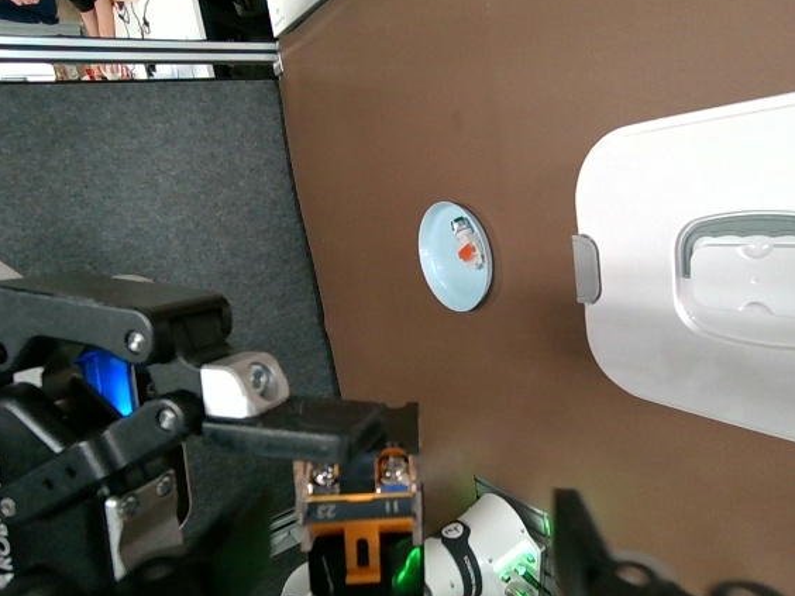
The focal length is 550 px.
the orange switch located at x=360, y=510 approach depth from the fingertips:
0.8 inches
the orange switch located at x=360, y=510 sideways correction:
0.8 inches to the left
